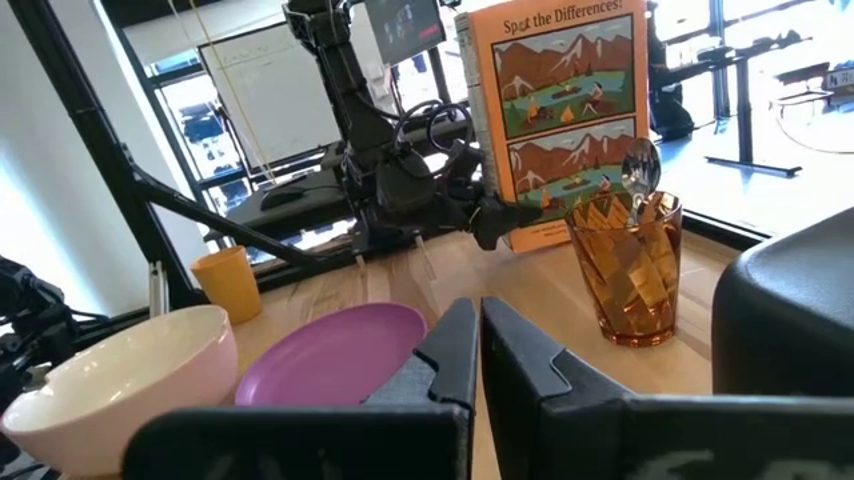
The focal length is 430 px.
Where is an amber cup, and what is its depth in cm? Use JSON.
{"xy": [627, 254], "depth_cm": 32.4}
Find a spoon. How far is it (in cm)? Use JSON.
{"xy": [642, 162], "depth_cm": 35.7}
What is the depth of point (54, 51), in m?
0.59
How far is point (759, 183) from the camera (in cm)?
260.7
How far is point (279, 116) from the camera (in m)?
3.15
